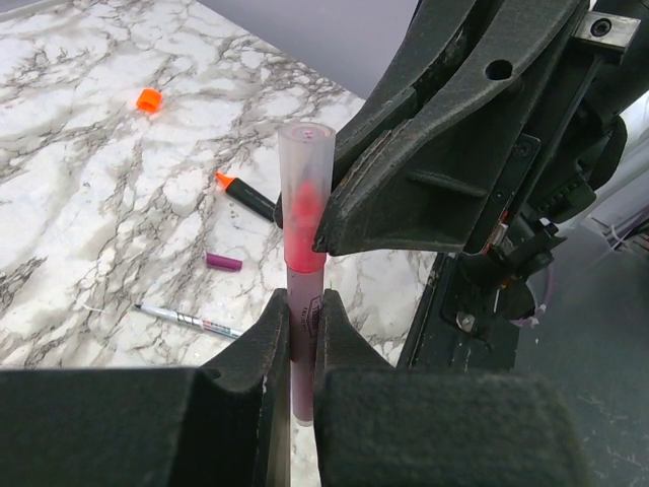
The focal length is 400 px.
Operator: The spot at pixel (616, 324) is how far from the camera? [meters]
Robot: 0.616 m
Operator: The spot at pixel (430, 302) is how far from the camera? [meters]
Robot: 0.526 m
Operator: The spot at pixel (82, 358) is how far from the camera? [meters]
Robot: 0.361 m
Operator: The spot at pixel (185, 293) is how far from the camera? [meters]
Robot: 0.426 m
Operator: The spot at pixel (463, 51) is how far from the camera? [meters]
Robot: 0.144 m
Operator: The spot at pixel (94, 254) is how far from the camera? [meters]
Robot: 0.418 m
